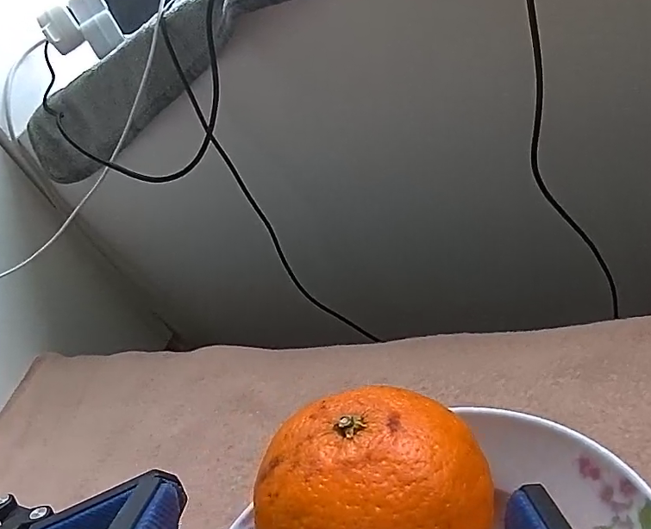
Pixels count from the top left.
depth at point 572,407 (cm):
19.0
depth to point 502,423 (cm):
16.8
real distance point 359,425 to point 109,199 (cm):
44.9
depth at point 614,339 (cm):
20.4
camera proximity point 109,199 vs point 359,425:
point 359,425
